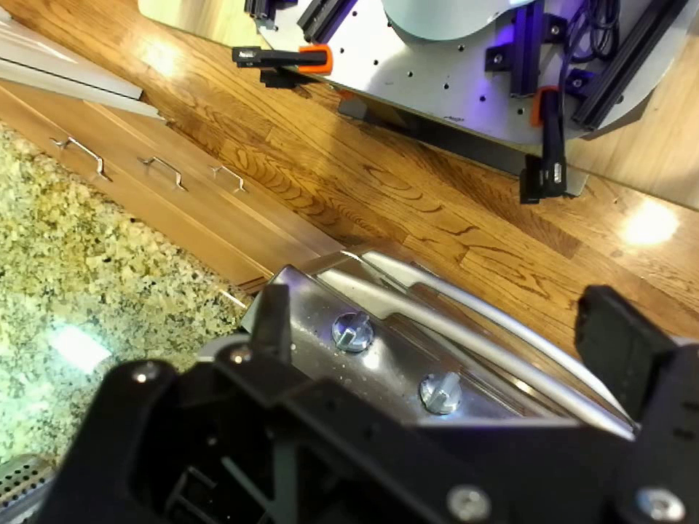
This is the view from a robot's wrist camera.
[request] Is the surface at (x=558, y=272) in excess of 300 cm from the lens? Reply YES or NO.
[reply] NO
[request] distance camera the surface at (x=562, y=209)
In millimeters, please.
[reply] about 1430 mm
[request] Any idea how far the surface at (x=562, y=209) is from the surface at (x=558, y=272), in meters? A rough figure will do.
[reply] about 0.17 m
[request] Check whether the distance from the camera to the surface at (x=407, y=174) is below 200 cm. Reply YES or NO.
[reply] YES
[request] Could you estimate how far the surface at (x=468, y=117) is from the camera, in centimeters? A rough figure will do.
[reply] about 56 cm
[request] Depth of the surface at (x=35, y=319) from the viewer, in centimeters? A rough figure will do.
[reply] about 75 cm
